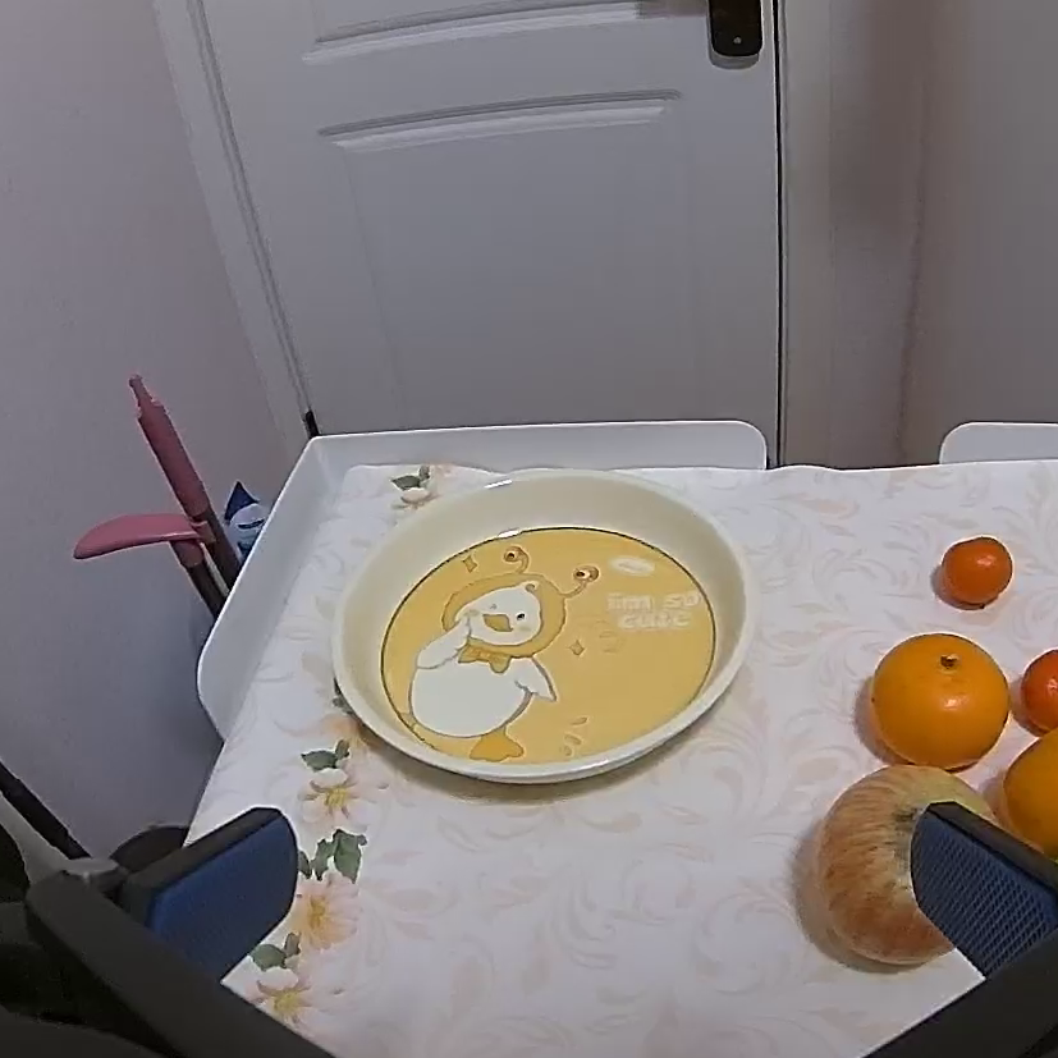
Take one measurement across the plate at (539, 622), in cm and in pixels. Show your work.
Real span ~ 19.7 cm
Edge pixels: (334, 626), (752, 626)
Apparent span = 752 - 334 = 418 px
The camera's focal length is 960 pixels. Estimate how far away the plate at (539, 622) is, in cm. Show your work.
Depth = focal length * real span / apparent span = 960 * 19.7 / 418 = 45.2 cm
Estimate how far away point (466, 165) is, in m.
1.200
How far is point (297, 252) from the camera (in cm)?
129.7
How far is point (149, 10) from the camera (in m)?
1.001
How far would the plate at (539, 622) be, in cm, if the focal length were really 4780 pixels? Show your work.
Depth = focal length * real span / apparent span = 4780 * 19.7 / 418 = 225.3 cm
